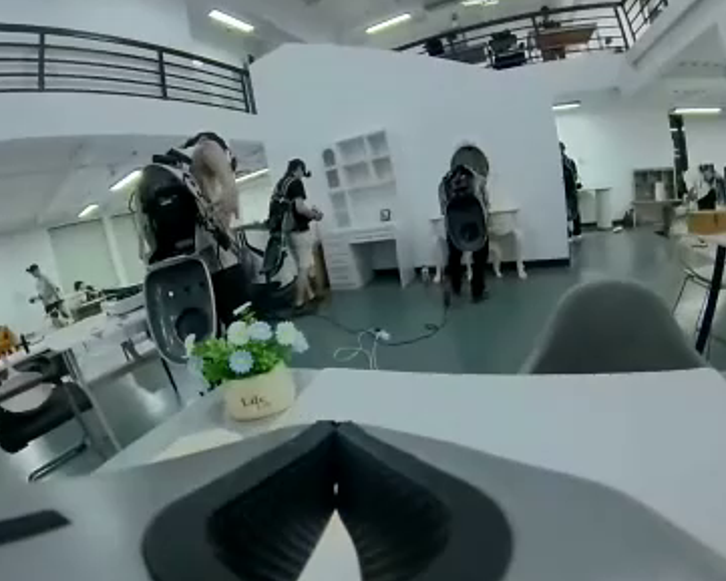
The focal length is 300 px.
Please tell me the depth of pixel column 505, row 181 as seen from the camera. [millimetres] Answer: Approximately 3182 millimetres.
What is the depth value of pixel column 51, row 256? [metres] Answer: It's 3.930 metres away.
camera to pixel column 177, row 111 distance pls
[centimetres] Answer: Depth: 301.4 centimetres.
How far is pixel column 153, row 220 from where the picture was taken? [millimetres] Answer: Depth: 1123 millimetres.
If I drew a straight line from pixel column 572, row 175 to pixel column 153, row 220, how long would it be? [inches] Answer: approx 196.7 inches
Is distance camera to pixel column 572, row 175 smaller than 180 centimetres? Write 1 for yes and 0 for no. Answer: 0
